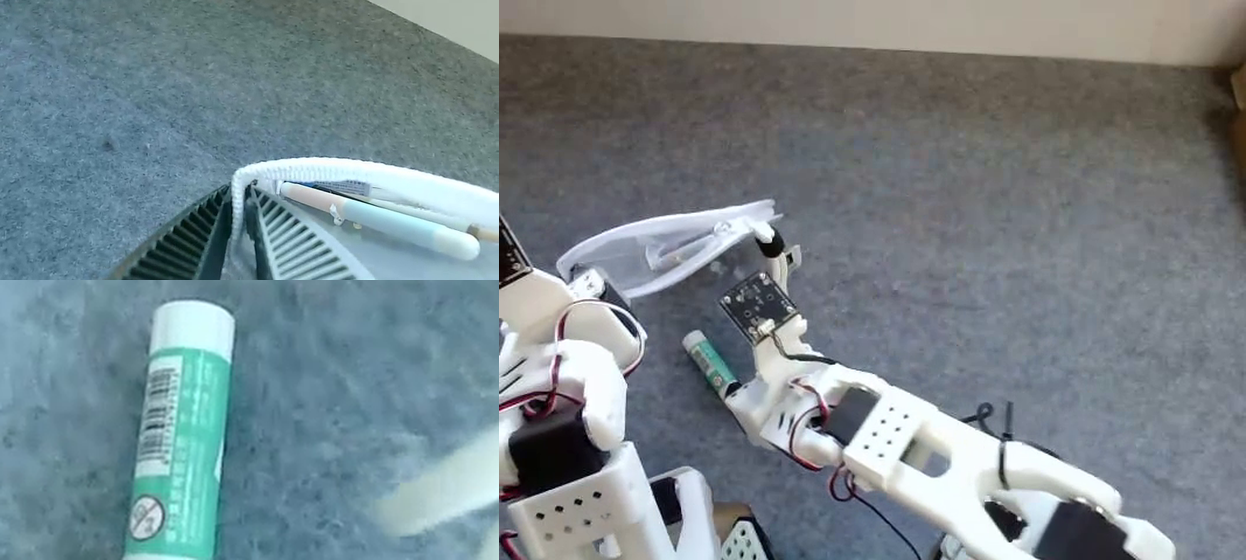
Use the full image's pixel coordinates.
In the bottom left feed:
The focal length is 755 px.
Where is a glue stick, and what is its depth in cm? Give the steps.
Location: (184, 475)
Opposite edges: (133, 478), (219, 485)
Span in the image = √((219 - 133)² + (485 - 478)²) = 86 px
Real span ≈ 1.9 cm
Depth = focal length × real span / span in the image = 755 × 1.9 / 86 = 16.7 cm
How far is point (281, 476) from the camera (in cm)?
17.3
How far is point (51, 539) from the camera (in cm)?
17.9
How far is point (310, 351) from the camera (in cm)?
18.0
